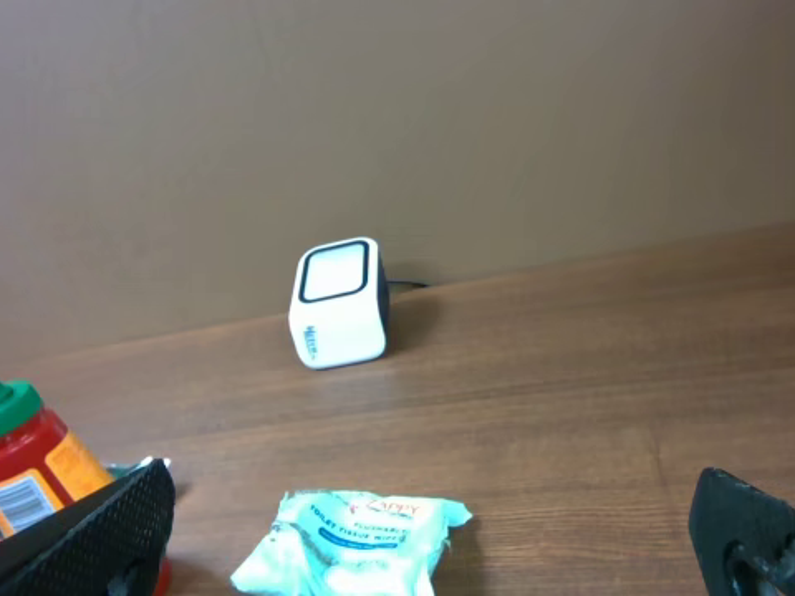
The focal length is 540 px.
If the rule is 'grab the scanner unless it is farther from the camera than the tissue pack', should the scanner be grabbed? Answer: No.
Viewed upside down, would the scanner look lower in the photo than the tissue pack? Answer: Yes.
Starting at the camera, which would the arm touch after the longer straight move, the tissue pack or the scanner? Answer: The scanner.
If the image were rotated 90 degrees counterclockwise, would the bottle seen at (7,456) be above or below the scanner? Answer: Below.
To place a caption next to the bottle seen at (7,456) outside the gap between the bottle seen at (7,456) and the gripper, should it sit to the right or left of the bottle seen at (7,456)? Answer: Left.
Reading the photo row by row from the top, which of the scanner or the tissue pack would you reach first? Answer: The scanner.
